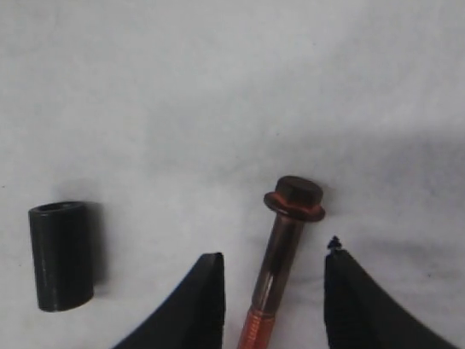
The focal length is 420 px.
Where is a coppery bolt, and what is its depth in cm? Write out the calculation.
Position in the image: (268, 290)
Edges: (267, 347), (299, 177)
Size in the image = √((299 − 267)² + (347 − 177)²) = 173 px
Real size ≈ 6.2 cm
Distance from the camera = focal length × real size ÷ size in the image = 420 × 6.2 ÷ 173 = 15.1 cm
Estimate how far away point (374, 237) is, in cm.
15.1
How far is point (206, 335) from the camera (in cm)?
9.7
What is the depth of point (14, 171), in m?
0.162
